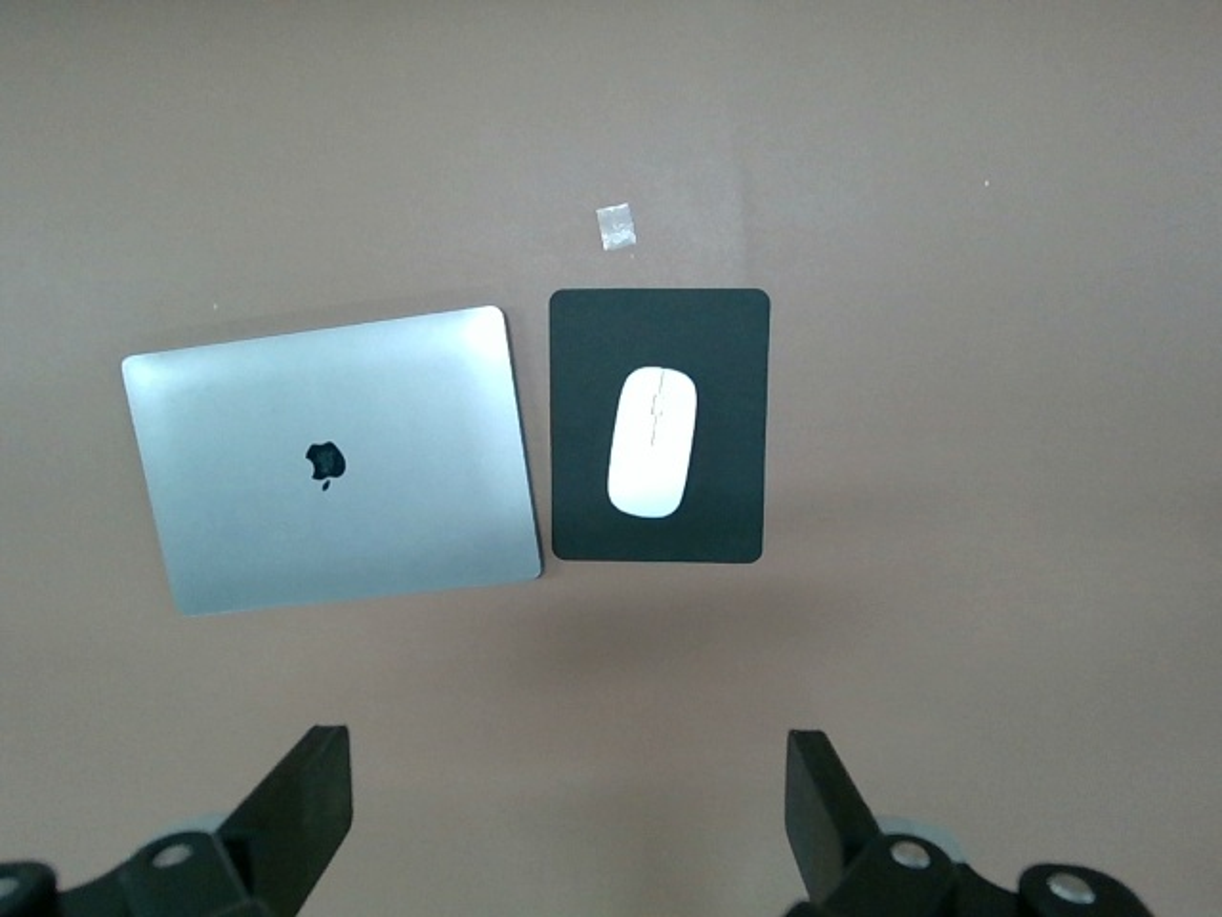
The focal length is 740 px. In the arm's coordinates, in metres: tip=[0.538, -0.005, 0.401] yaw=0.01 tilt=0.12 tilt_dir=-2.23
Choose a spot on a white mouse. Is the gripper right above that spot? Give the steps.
White mouse: at (655, 419)
Where the gripper would land: (641, 453)
Error right in the image ≈ 0.010 m
Error up in the image ≈ 0.026 m
Image right, in the arm's axes = (cos(yaw), sin(yaw)) = (cos(0.01), sin(0.01)) = (1.000, 0.010)
Image up, in the arm's axes = (-sin(yaw), cos(yaw)) = (-0.010, 1.000)
Move = error right × image right + error up × image up = 0.010 × (1.000, 0.010) + 0.026 × (-0.010, 1.000) = (0.010, 0.026) m
Target = tip + move = (0.538, -0.005) + (0.010, 0.026) = (0.548, 0.021) m
Length of the move = √(0.010² + 0.026²) = 0.028 m
Lined up (within 0.02 m)? 0.028 ≥ 0.02, so no
